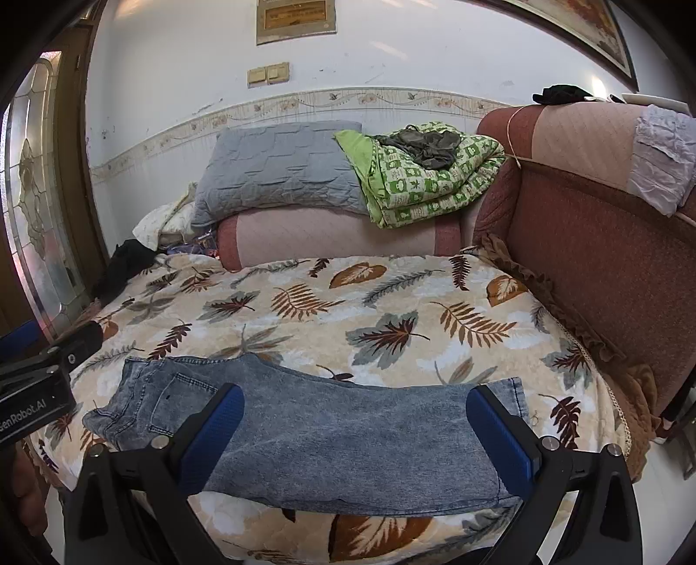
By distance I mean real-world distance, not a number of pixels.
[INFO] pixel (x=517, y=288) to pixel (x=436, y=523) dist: 563 mm
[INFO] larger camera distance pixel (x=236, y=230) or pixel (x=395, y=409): Pixel (x=236, y=230)
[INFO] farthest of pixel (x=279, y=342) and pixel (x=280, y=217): Pixel (x=280, y=217)
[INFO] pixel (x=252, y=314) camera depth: 572 mm
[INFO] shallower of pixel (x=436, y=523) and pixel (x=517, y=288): Pixel (x=436, y=523)
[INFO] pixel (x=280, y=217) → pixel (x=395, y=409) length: 675 mm
